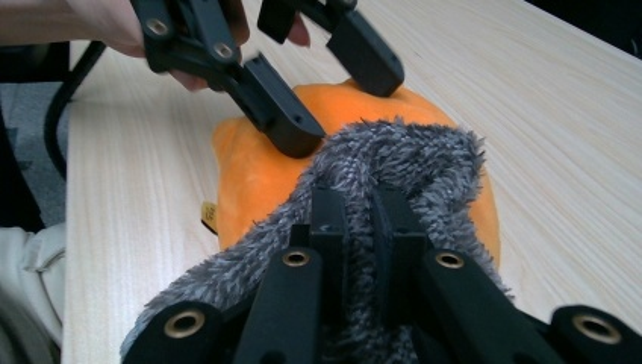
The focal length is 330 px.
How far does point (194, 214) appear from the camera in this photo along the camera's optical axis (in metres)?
0.216

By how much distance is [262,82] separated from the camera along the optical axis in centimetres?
11.6

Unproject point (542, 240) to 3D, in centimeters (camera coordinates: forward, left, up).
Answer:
(21.8, -14.8, -3.9)

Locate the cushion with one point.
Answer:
(250, 166)

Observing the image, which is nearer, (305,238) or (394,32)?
(305,238)

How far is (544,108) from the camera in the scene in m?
0.319

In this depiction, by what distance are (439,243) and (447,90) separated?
0.276 m

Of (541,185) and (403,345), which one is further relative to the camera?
(541,185)

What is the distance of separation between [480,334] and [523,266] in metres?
0.188

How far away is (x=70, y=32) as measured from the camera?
8.79 inches

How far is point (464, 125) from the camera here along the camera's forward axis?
0.294 metres

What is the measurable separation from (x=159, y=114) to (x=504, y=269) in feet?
0.932

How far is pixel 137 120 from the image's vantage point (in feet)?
0.890

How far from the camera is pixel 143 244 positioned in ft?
0.653

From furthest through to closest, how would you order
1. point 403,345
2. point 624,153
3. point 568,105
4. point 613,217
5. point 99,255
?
point 568,105 → point 624,153 → point 613,217 → point 99,255 → point 403,345

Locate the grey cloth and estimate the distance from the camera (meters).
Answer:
(402,152), 0.113 meters

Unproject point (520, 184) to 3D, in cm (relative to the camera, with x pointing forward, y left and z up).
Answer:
(25.0, -15.2, -0.2)

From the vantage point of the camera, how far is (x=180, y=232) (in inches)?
8.12

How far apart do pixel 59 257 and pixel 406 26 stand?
1.448 feet
